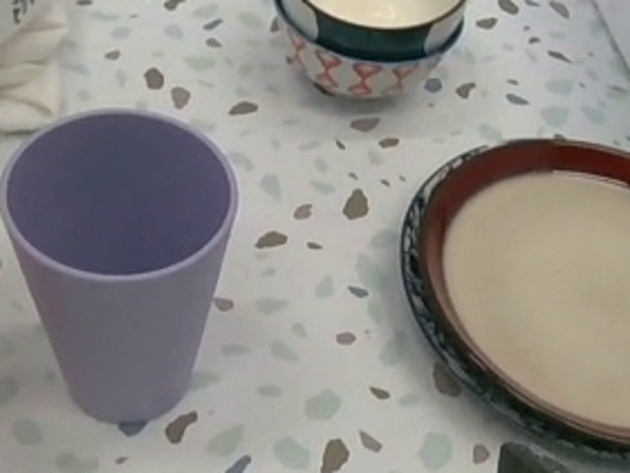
Find how much deeper the point at (x=610, y=66) is than the point at (x=41, y=297) in this image.
roughly 31.4 centimetres
the camera and the point at (x=229, y=97) more than 30 centimetres apart? (Y/N)
Y
How much more remote from the camera is the point at (x=471, y=32) than the point at (x=144, y=133)?
roughly 28.8 centimetres
For this image, determine the depth of the point at (x=104, y=395).
roughly 37.6 centimetres
Estimate depth: the point at (x=108, y=238).
roughly 38.1 centimetres
